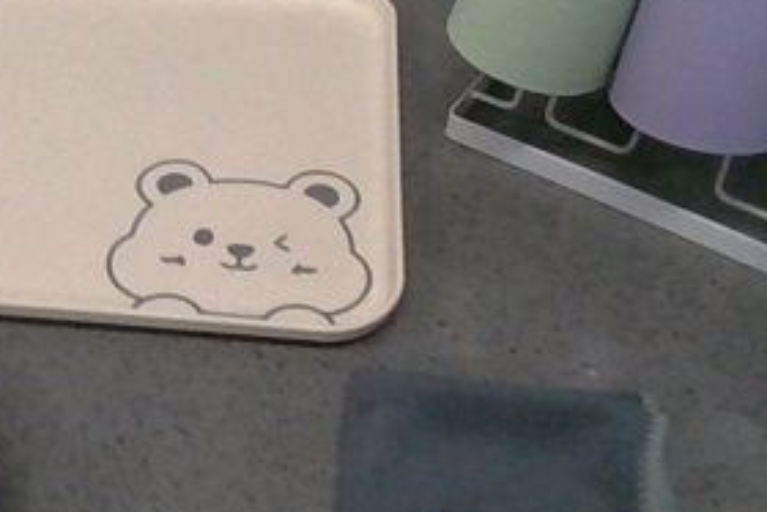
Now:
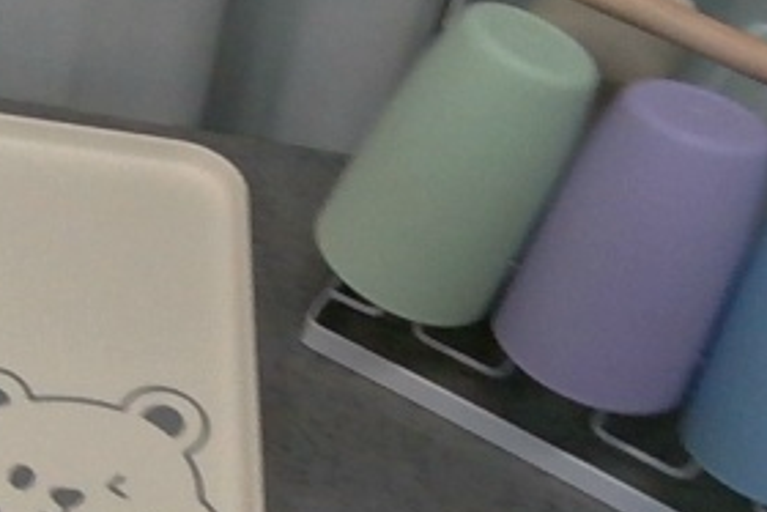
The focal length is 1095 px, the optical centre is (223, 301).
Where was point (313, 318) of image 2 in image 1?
[454, 113]
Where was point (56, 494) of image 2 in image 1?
[231, 248]
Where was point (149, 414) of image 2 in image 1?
[309, 191]
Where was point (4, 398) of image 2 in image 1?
[188, 181]
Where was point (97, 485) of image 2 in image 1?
[265, 242]
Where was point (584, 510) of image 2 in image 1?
[707, 261]
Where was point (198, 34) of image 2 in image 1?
out of view
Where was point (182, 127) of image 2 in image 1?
out of view
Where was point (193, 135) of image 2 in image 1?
out of view
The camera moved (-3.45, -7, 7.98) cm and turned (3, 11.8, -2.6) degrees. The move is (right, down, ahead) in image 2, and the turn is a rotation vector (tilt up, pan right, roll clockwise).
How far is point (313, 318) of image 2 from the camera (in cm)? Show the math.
In image 1: (454, 113)
Lens distortion: small
Without the rotation = (454, 113) rotated by (-3, -11.8, 2.6) degrees = (231, 181)
Disparity in y = 181 - 318 = -137 px
Pixels from centre = 181 - 301 = -120 px
Depth = (focal length × move down - pixels from centre × move ahead) / disparity = (1095 × (-7) - (-120) × 7.98) / (-137) = (-7665 - (-957.6)) / (-137) = -6707.4 / (-137) = 49.0 cm
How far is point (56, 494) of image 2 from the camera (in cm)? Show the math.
In image 1: (231, 248)
Lens distortion: small
Without the rotation = (231, 248) rotated by (-3, -11.8, 2.6) degrees = (4, 300)
Disparity in y = 300 - 494 = -194 px
Pixels from centre = 300 - 301 = -1 px
Depth = (focal length × move down - pixels from centre × move ahead) / disparity = (1095 × (-7) - (-1) × 7.98) / (-194) = (-7665 - (-7.98)) / (-194) = -7657.02 / (-194) = 39.5 cm
